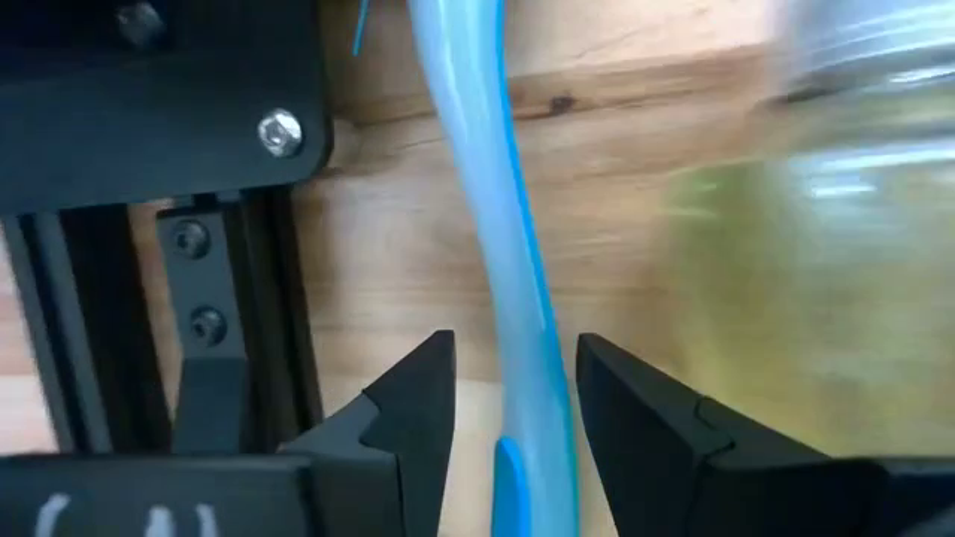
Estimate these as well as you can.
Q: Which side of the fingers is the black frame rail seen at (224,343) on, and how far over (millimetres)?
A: Left: 70 millimetres
